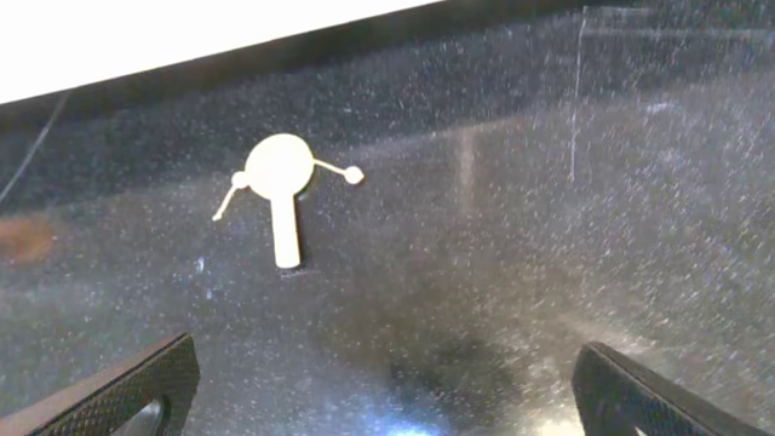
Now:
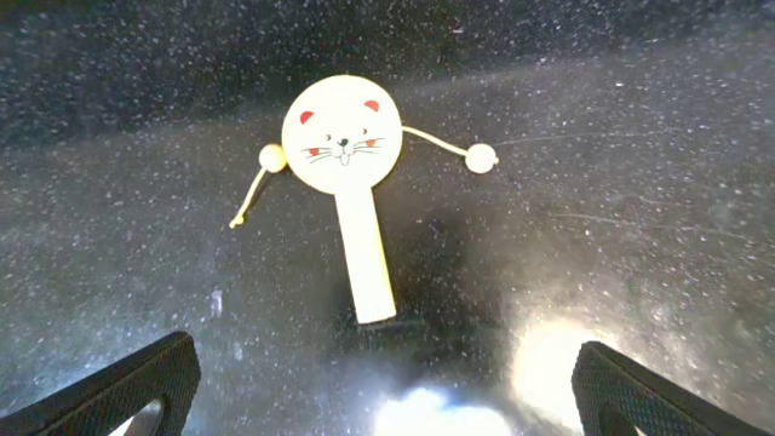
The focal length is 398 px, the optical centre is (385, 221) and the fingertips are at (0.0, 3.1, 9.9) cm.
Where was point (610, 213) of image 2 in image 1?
[429, 203]
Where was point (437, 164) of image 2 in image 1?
[332, 181]
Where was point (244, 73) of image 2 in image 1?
[230, 137]
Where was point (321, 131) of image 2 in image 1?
[266, 163]
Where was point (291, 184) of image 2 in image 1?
[251, 196]
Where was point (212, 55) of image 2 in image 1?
[214, 128]
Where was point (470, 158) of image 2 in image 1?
[347, 175]
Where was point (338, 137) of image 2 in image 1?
[274, 166]
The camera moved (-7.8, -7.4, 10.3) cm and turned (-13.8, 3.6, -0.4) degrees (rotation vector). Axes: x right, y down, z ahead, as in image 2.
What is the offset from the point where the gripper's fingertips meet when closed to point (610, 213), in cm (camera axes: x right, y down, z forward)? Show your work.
In image 1: (429, 203)
Lens distortion: small
Without the rotation = (429, 203) rotated by (13.8, -3.6, 0.4) degrees = (405, 104)
Shift in x = 405 - 610 = -205 px
Pixels from centre = 405 - 385 = 20 px
Depth = (focal length * move right - pixels from centre * move ahead) / shift = (398 * (-7.8) - 20 * 10.3) / (-205) = (-3104.4 - 206) / (-205) = -3310.4 / (-205) = 16.1 cm
Right of the camera = (x - centre x) * depth / focal length = (610 - 385) * 16.1 / 398 = 9.1 cm
Down from the camera = (y - centre y) * depth / focal length = (213 - 221) * 16.1 / 398 = -0.3 cm
From the fingertips = (right, down, depth) - fingertips = (9.1, -0.3, 16.1) - (0.0, 3.1, 9.9) = (9.1, -3.4, 6.2) cm
Between the fingers? no
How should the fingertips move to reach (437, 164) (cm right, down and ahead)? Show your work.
In image 1: (332, 181)
Lens distortion: small
Without the rotation = (332, 181) rotated by (13.8, -3.6, 0.4) degrees = (303, 78)
Shift in x = 303 - 437 = -134 px
Pixels from centre = 303 - 385 = -82 px
Depth = (focal length * move right - pixels from centre * move ahead) / shift = (398 * (-7.8) - (-82) * 10.3) / (-134) = (-3104.4 - (-844.6)) / (-134) = -2259.8 / (-134) = 16.9 cm
Right of the camera = (x - centre x) * depth / focal length = (437 - 385) * 16.9 / 398 = 2.2 cm
Down from the camera = (y - centre y) * depth / focal length = (164 - 221) * 16.9 / 398 = -2.4 cm
From the fingertips = (right, down, depth) - fingertips = (2.2, -2.4, 16.9) - (0.0, 3.1, 9.9) = (2.2, -5.5, 7.0) cm
Between the fingers? no
